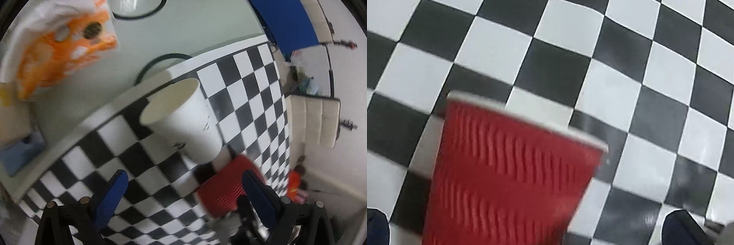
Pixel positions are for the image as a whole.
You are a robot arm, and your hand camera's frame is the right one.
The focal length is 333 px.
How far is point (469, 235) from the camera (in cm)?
14.2
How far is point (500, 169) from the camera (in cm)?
14.0
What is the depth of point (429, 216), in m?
0.155
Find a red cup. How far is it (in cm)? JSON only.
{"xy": [501, 210], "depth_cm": 14.1}
